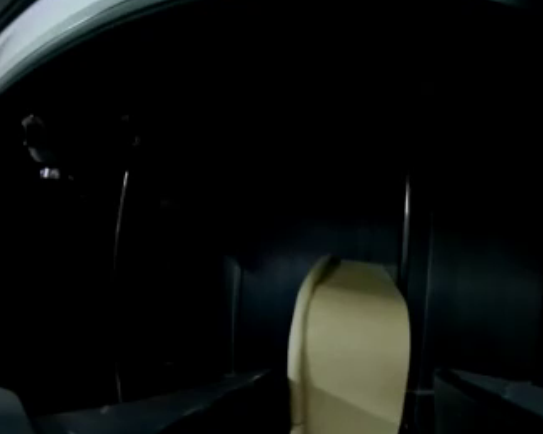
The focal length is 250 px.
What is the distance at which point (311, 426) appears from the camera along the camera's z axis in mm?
78

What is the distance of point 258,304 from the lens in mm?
380

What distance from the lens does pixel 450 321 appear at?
27.3 centimetres

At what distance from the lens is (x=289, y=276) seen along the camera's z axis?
0.367 meters

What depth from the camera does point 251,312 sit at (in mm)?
382

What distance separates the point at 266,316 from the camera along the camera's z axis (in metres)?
0.371

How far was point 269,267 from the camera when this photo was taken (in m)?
0.381
